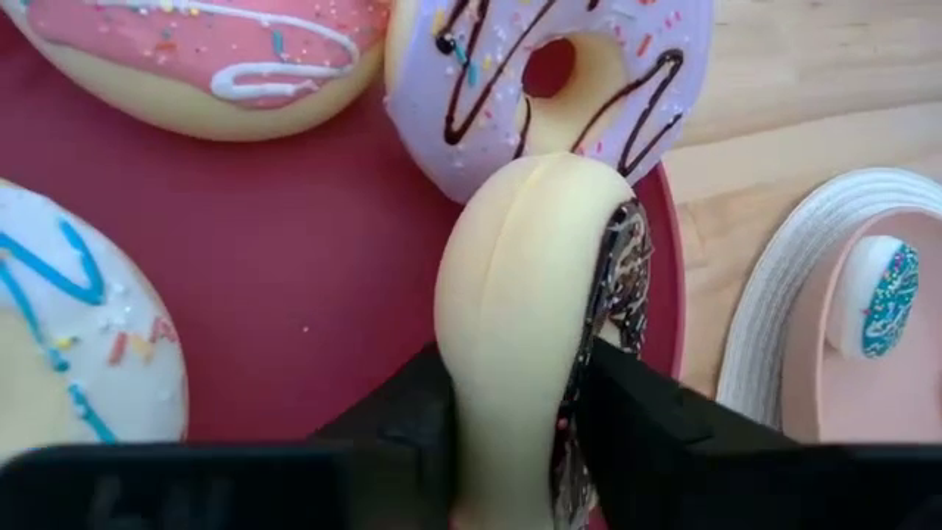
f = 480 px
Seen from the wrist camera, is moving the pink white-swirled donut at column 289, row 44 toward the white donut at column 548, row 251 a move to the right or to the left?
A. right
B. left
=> A
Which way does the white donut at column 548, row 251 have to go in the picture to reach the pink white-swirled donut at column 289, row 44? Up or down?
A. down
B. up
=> B
